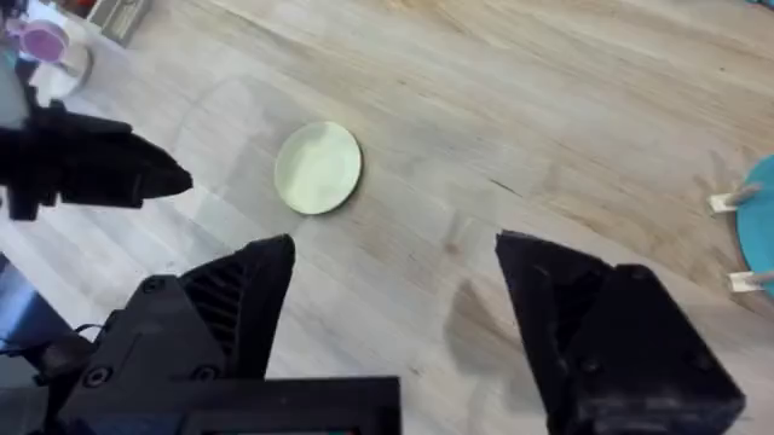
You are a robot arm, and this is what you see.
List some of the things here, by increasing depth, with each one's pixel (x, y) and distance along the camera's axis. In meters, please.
1. wooden clothespin: [729, 202]; 0.376 m
2. small white plate: [317, 168]; 0.533 m
3. purple cup: [45, 41]; 0.652 m

